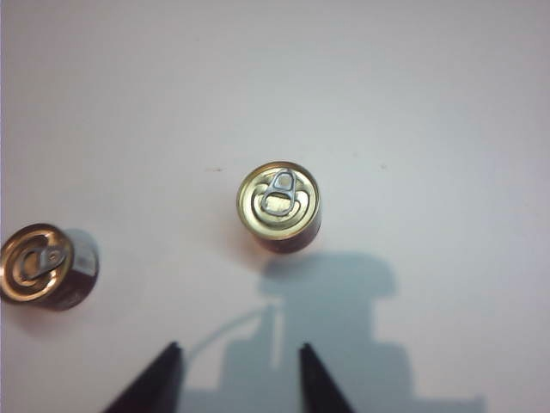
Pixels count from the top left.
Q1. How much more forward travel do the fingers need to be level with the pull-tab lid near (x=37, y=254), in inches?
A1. Around 5.6 inches forward.

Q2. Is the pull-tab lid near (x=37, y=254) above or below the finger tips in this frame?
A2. The pull-tab lid near (x=37, y=254) appears above the finger tips in the frame.

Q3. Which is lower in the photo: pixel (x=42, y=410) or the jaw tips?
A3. In the photo, pixel (x=42, y=410) appears lower than the jaw tips.

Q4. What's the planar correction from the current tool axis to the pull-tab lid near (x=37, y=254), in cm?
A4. Go 15.6 centimetres left and 8.3 centimetres down.

